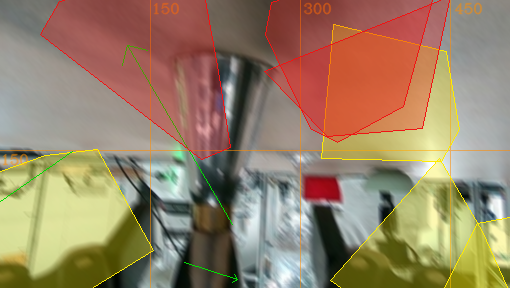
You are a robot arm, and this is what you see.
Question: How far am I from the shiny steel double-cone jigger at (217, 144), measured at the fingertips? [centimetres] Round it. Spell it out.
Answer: six centimetres

